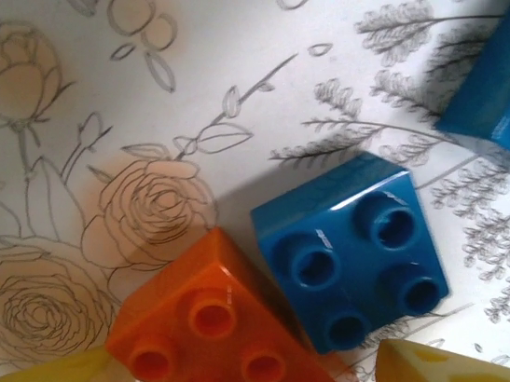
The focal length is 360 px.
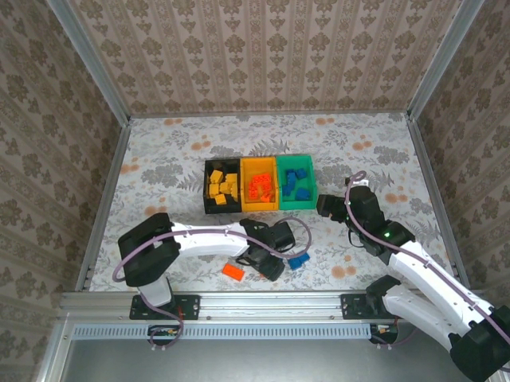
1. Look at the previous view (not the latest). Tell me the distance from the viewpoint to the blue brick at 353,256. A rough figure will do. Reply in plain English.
The camera is separated from the blue brick at 353,256 by 7 centimeters.
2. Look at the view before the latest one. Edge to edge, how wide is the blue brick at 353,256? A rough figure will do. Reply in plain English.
To fit around the blue brick at 353,256, the fingers should spread 3 centimeters.
